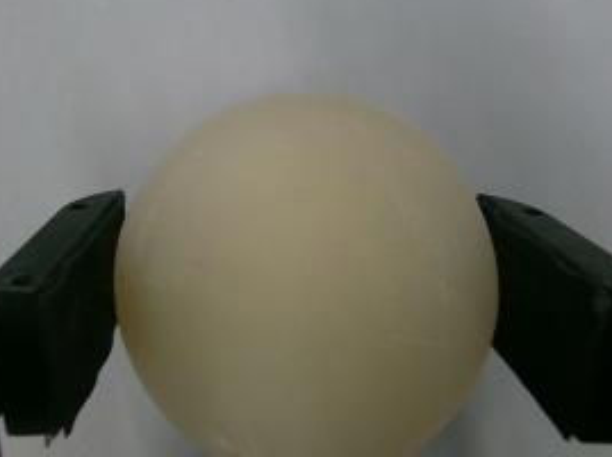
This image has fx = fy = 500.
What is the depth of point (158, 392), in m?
0.077
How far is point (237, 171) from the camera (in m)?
0.074
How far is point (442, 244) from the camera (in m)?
0.074
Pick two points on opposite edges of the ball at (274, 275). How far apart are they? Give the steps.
True span ≈ 6.1 cm
Endpoints: (117, 275), (494, 275)
Span in pixels = 494 - 117 = 377 px
